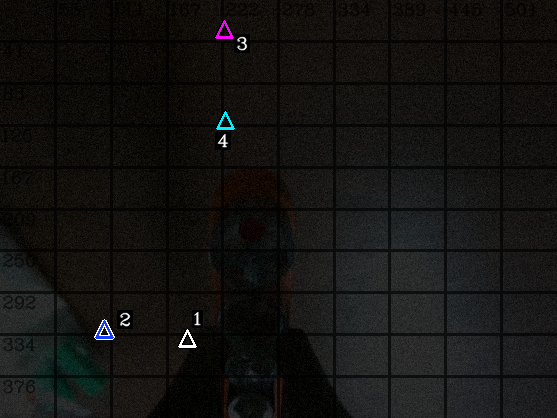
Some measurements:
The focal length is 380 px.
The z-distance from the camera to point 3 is 12.1 cm.
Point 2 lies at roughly 16.5 cm from the camera.
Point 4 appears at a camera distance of 13.3 cm.
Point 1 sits 17.0 cm from the camera.
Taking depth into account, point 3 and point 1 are 13.0 cm apart.
